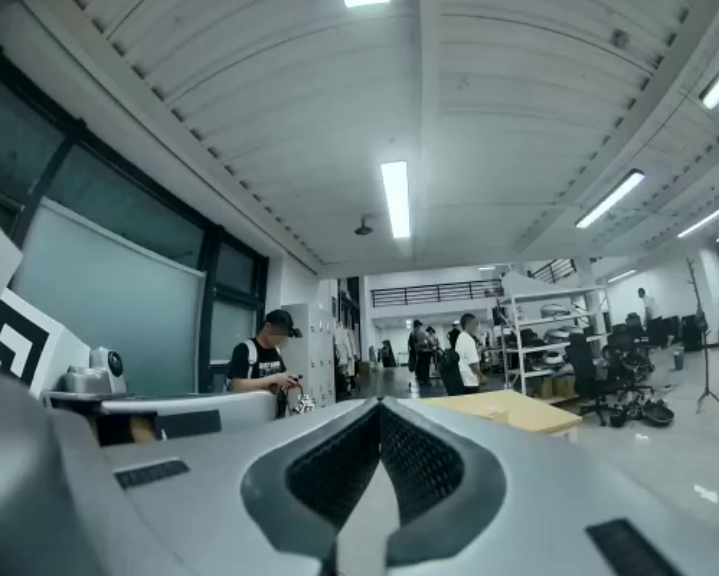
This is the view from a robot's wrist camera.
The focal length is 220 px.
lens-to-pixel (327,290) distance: 4.60 meters
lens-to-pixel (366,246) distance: 3.58 meters
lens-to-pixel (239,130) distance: 1.44 meters
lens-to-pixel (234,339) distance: 2.38 meters
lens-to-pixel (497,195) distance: 2.18 meters
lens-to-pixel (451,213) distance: 2.61 meters
